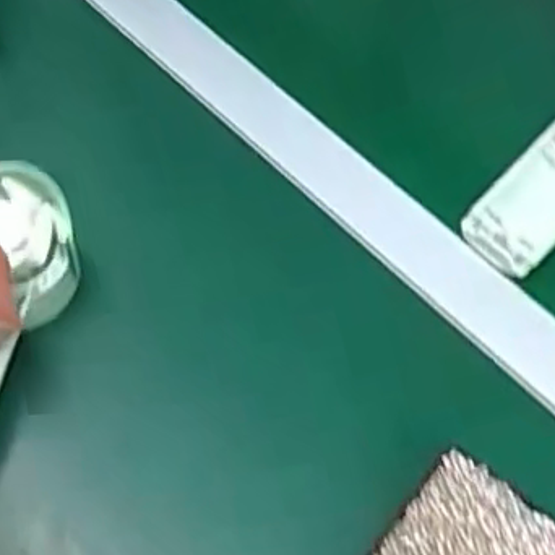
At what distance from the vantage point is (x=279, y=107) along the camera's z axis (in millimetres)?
527

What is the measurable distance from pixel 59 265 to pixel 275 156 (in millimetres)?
156

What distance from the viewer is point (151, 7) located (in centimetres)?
57.8

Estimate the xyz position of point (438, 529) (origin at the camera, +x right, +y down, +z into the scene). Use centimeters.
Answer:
(6.9, 10.8, 39.2)

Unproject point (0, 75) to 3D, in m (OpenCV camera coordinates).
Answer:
(-0.161, -0.117, 0.521)

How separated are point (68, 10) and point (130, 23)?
0.145 ft

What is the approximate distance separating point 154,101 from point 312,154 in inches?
3.95

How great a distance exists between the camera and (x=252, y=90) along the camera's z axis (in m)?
0.530

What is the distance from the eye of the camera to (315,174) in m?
0.532

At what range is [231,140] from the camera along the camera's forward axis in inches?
20.72

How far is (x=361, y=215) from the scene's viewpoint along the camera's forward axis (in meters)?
0.535

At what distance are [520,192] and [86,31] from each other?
281 millimetres

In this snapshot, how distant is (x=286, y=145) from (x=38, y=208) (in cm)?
15.8

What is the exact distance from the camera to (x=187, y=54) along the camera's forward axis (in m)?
0.553

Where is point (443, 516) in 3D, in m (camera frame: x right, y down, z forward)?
(0.071, 0.103, 0.394)

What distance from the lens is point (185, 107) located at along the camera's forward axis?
0.531m

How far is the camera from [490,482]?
0.405 metres
